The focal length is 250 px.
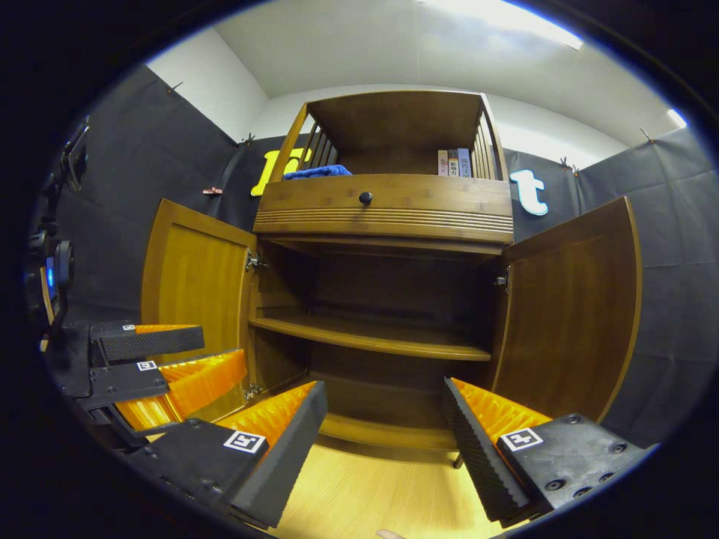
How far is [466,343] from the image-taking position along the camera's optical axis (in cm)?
46.9

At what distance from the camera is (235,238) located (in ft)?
1.547

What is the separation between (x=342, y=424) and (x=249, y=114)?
75.86 inches

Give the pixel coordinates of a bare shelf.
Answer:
(369, 337)

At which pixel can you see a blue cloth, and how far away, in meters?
[317, 171], 0.569 meters

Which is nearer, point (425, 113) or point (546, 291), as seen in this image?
point (546, 291)

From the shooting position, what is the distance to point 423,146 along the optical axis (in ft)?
2.743

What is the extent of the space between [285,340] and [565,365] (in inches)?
27.31

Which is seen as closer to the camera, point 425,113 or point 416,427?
point 416,427

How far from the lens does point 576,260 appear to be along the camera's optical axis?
0.609 feet

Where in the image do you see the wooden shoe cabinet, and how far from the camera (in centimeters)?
[384,209], 45.3 centimeters

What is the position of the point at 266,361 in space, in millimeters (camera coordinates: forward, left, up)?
(583, 263, -282)

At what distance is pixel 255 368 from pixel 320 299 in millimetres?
384

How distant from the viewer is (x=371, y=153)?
936mm

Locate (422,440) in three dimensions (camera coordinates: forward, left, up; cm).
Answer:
(41.2, -13.6, -45.6)

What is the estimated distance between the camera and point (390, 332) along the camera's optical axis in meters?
0.569

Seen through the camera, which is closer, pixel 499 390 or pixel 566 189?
pixel 499 390

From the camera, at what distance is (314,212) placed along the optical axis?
0.491 metres

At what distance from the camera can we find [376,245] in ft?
1.520

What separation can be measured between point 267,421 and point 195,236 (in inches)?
16.19
